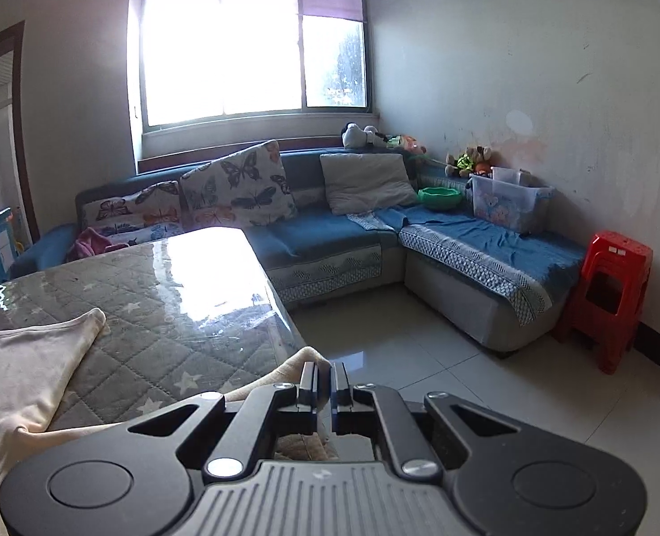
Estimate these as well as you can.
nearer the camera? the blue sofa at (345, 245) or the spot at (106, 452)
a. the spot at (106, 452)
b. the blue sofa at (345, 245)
a. the spot at (106, 452)
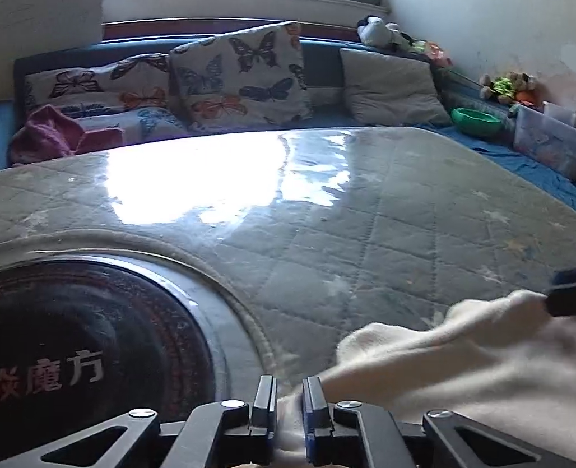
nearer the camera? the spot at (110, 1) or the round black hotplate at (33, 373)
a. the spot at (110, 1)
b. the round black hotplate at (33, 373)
b. the round black hotplate at (33, 373)
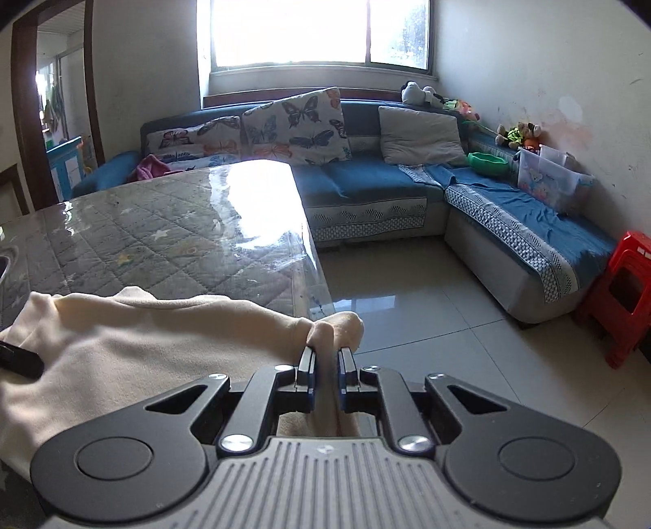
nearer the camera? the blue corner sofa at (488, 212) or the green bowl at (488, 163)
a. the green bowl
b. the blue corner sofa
b. the blue corner sofa
